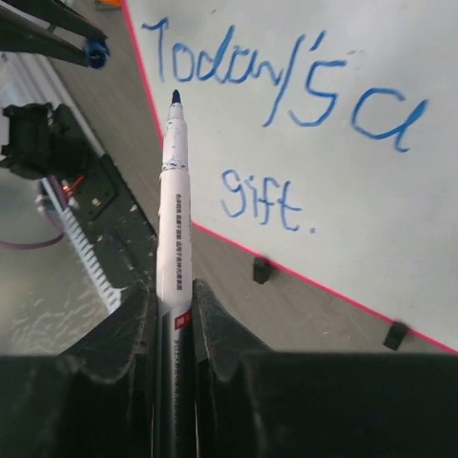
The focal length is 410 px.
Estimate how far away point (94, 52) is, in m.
0.229
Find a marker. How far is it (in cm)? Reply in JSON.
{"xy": [174, 422], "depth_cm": 9.5}
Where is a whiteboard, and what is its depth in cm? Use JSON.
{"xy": [390, 116], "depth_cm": 24.3}
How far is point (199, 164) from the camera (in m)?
0.410
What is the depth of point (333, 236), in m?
0.343
